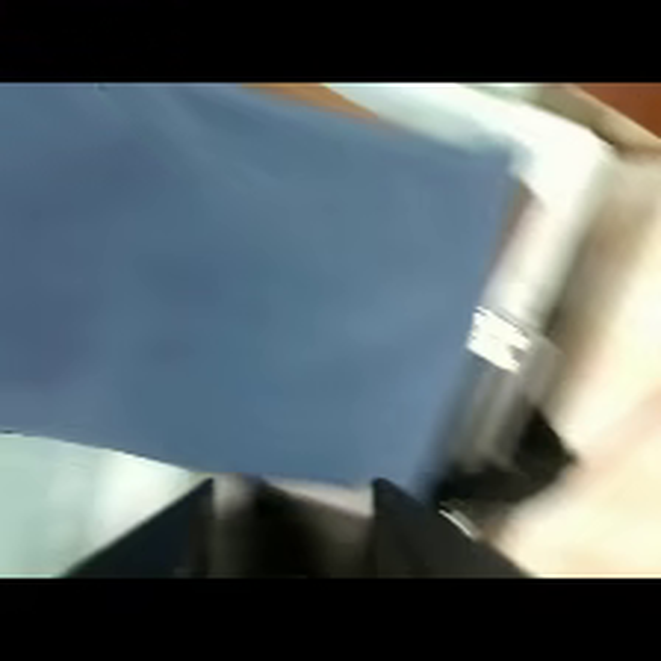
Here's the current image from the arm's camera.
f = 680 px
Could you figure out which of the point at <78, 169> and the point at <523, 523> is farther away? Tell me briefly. Farther: the point at <523, 523>
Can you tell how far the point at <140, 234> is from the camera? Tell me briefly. 14.0 inches.
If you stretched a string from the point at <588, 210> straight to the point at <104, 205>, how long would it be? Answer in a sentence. It comes to 10.5 inches.
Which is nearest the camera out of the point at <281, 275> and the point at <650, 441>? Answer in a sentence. The point at <281, 275> is nearer.
